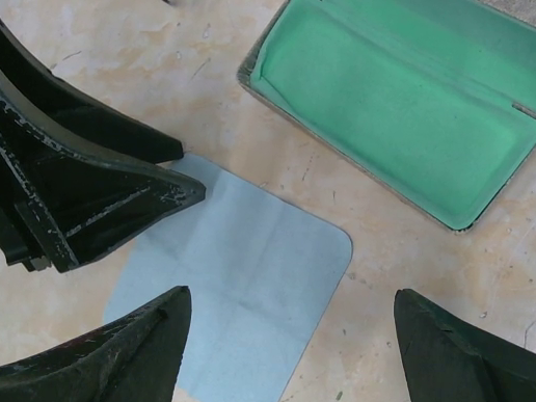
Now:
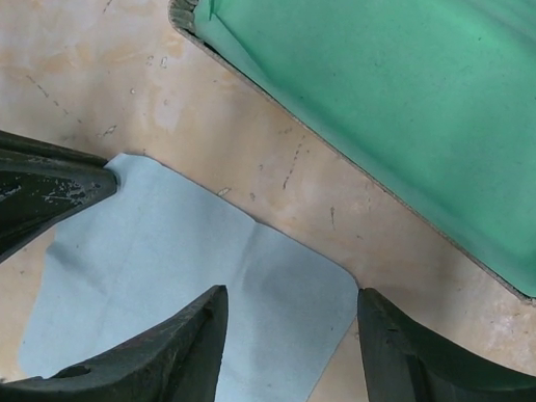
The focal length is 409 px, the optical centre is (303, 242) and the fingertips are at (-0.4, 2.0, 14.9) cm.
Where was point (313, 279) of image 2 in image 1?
[321, 239]
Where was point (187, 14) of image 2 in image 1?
[246, 76]
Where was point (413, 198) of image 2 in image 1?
[387, 180]
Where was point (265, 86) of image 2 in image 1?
[293, 115]
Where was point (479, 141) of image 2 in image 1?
[423, 144]
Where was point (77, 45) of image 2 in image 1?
[172, 98]
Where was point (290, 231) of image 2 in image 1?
[306, 207]
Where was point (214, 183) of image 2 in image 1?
[256, 179]
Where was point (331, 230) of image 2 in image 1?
[333, 205]
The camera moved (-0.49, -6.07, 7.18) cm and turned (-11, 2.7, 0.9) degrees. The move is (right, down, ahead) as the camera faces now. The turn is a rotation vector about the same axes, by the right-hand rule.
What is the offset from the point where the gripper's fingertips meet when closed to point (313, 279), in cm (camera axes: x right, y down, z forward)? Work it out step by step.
Match in image 1: (321, 239)
Lens distortion: small
Corrected for the turn = (321, 239) rotated by (11, -2.7, -0.9) degrees = (301, 159)
Disparity in y = 159 - 279 = -120 px
Pixels from centre = 159 - 242 = -83 px
Depth = (focal length * move down - pixels from centre * move ahead) / disparity = (409 * (-6.07) - (-83) * 7.18) / (-120) = (-2482.63 - (-595.94)) / (-120) = -1886.69 / (-120) = 15.7 cm
Right of the camera = (x - centre x) * depth / focal length = (313 - 303) * 15.7 / 409 = 0.4 cm
Down from the camera = (y - centre y) * depth / focal length = (279 - 242) * 15.7 / 409 = 1.4 cm
From the fingertips = (right, down, depth) - fingertips = (0.4, 1.4, 15.7) - (-0.4, 2.0, 14.9) = (0.8, -0.6, 0.8) cm
Between the fingers? maybe
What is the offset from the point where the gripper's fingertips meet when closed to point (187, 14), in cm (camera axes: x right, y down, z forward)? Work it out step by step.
Match in image 1: (246, 76)
Lens distortion: small
Corrected for the turn = (246, 76) rotated by (11, -2.7, -0.9) degrees = (215, -25)
Disparity in y = -25 - 14 = -39 px
Pixels from centre = -25 - 242 = -267 px
Depth = (focal length * move down - pixels from centre * move ahead) / disparity = (409 * (-6.07) - (-267) * 7.18) / (-39) = (-2482.63 - (-1917.06)) / (-39) = -565.57 / (-39) = 14.5 cm
Right of the camera ~ -4.1 cm
Down from the camera ~ -8.3 cm
From the fingertips = (right, down, depth) - fingertips = (-4.1, -8.3, 14.5) - (-0.4, 2.0, 14.9) = (-3.7, -10.3, -0.4) cm
Between the fingers? no
